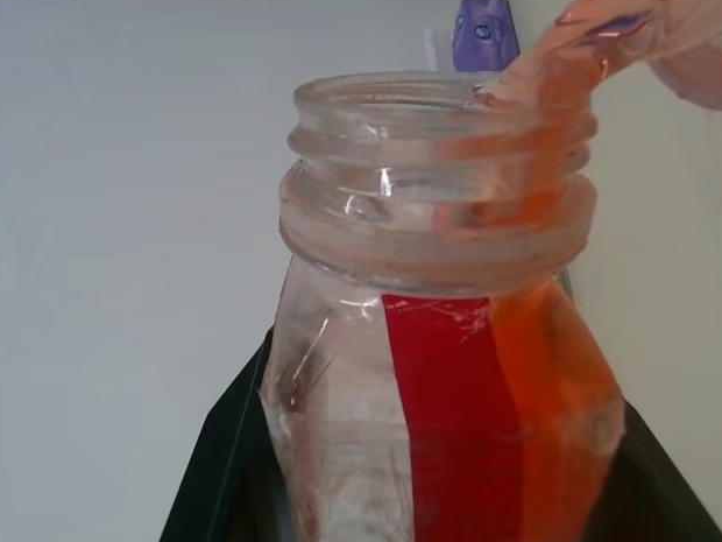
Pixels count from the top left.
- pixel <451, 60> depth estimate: 605 millimeters.
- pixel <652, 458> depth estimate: 69 millimeters.
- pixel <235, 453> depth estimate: 63 millimeters.
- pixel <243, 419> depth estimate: 68 millimeters.
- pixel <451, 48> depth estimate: 610 millimeters.
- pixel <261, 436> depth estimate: 67 millimeters.
